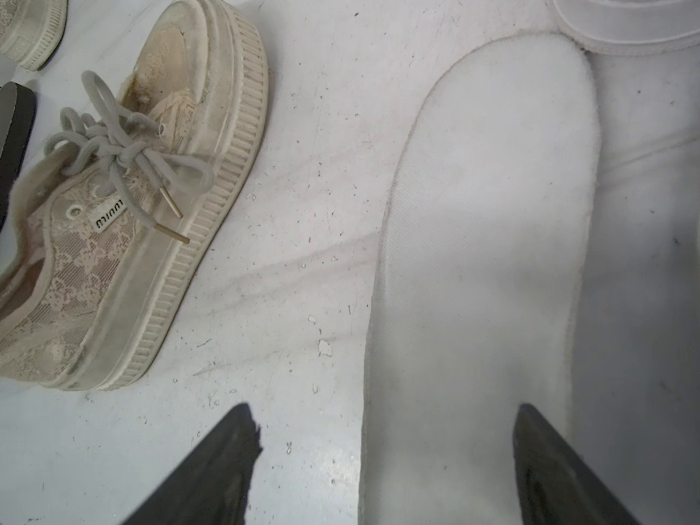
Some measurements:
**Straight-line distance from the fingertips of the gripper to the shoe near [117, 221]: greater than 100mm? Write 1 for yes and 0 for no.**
1

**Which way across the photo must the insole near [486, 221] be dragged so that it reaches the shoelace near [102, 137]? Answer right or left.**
left

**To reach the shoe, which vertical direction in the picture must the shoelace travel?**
down

